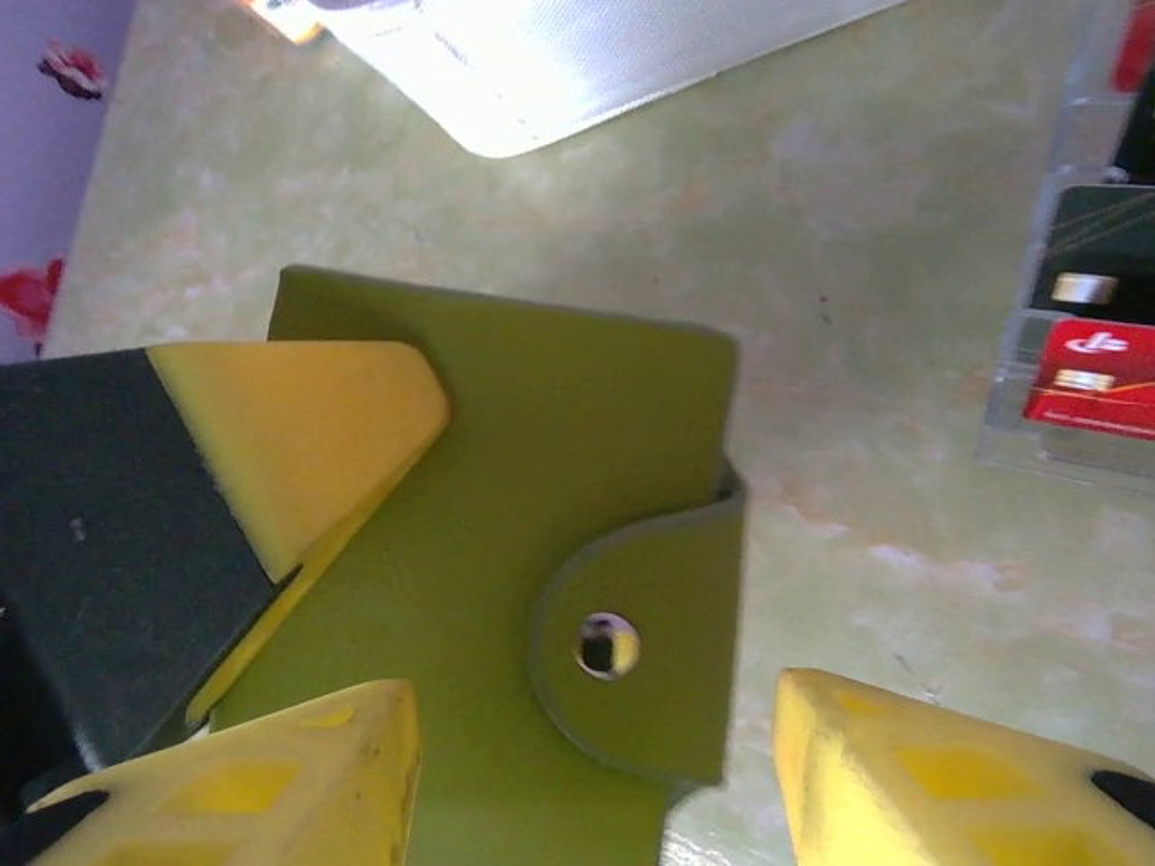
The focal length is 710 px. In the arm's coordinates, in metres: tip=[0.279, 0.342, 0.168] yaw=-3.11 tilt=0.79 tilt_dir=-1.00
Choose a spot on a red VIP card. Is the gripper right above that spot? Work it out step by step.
Red VIP card: pixel (1096, 370)
Spot straight below the gripper: (648, 691)
Gap right in the image ~ 0.080 m
Gap up in the image ~ 0.067 m
Image right, in the arm's axes = (cos(yaw), sin(yaw)) = (cos(-3.11), sin(-3.11)) = (-1.000, -0.032)
Image up, in the arm's axes = (-sin(yaw), cos(yaw)) = (0.032, -1.000)
Move = gap right * image right + gap up * image up = 0.080 * (-1.000, -0.032) + 0.067 * (0.032, -1.000) = (-0.078, -0.070) m
New position = tip + move = (0.279, 0.342) + (-0.078, -0.070) = (0.201, 0.272) m
Distance to move = sqrt((-0.078)**2 + (-0.070)**2) = 0.105 m
Lined up (within 0.02 m)? 0.105 >= 0.02, so no
